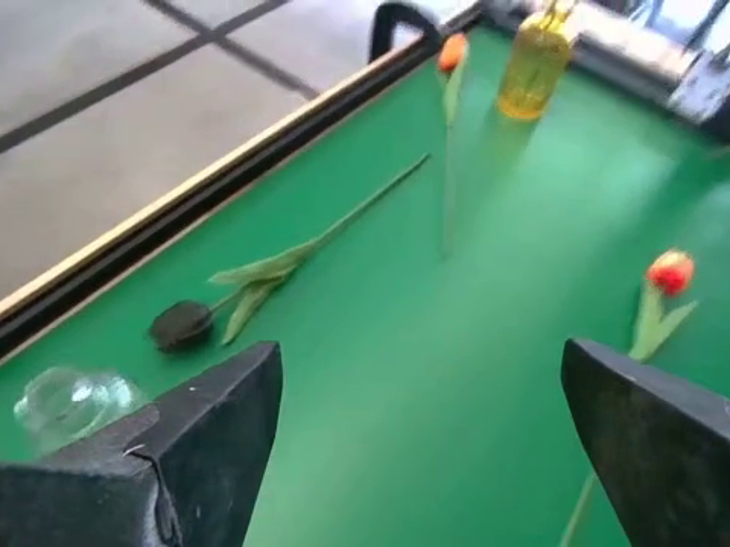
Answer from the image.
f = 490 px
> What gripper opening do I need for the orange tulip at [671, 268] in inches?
1.6
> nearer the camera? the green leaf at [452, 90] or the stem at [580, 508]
stem
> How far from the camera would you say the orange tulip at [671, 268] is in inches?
17.6
